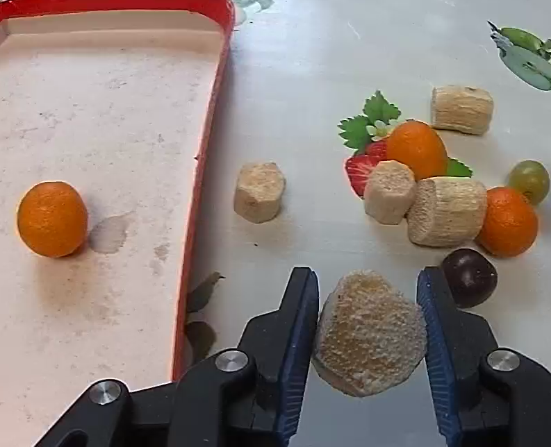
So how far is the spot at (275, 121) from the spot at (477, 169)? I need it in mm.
approx. 123 mm
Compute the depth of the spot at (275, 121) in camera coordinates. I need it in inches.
approx. 9.5 in
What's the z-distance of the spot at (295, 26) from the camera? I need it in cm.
approx. 29.1 cm
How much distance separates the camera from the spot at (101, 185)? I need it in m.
approx. 0.211 m
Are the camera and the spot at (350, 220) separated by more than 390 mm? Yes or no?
no
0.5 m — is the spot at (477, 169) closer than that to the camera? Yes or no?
yes
